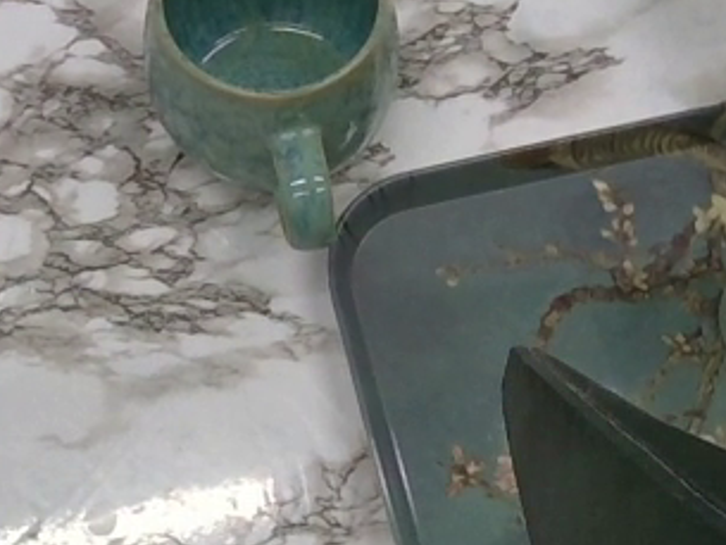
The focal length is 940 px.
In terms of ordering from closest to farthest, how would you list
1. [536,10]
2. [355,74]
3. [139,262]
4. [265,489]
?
[355,74]
[265,489]
[139,262]
[536,10]

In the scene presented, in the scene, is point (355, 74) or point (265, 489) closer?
point (355, 74)

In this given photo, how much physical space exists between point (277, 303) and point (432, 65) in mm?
140

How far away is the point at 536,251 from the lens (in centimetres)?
41.2

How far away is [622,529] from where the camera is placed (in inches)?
4.05

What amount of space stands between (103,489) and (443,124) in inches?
8.68

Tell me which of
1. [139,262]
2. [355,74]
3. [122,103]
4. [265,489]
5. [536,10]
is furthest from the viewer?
[536,10]

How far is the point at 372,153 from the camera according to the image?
429 mm

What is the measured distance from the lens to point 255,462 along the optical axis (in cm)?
37.6

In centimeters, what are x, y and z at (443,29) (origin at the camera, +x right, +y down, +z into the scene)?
(3.8, -11.8, 45.4)

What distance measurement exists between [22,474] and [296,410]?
0.114 m

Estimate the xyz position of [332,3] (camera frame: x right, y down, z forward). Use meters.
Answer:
(-0.014, -0.119, 0.408)

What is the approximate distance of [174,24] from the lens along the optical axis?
0.377m

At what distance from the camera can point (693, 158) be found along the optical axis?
433mm

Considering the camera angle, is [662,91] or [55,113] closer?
[55,113]

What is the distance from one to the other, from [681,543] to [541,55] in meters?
0.390

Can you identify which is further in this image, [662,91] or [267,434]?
[662,91]

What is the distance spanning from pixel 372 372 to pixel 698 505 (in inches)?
11.92

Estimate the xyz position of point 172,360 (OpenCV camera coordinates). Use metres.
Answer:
(-0.081, 0.037, 0.388)

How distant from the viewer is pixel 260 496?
37.2 cm

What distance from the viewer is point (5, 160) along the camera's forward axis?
41.3 cm

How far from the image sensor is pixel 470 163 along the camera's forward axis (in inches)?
16.08

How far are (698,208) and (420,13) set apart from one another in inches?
6.23
